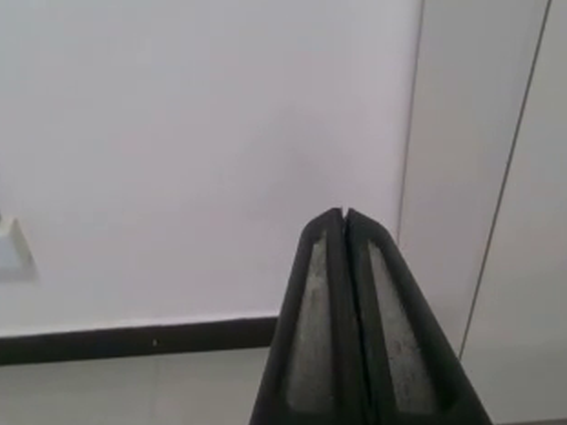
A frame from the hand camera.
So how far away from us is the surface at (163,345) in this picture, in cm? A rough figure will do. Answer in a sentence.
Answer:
It's about 79 centimetres away.
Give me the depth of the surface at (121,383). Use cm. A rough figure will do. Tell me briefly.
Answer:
Close to 78 centimetres.
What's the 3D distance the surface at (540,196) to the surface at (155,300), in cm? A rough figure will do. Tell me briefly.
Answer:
About 50 centimetres apart.
